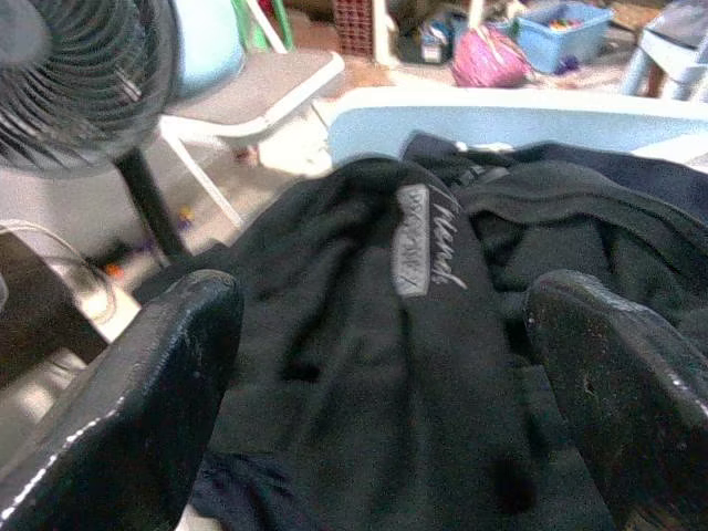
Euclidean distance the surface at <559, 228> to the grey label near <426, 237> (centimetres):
6.0
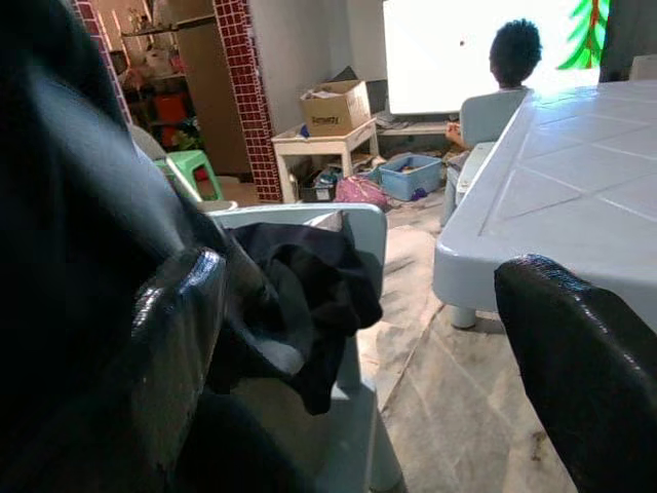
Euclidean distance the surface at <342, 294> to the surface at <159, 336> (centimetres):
42.1
